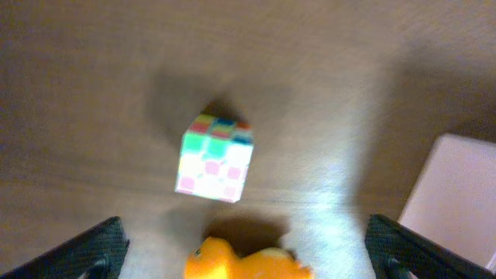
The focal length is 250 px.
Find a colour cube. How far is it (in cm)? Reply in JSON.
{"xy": [218, 139], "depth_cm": 20.9}
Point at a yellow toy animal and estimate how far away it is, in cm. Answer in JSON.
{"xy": [214, 263], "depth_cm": 26.7}
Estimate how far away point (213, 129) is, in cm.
22.8
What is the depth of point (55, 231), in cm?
30.9
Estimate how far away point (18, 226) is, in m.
0.306
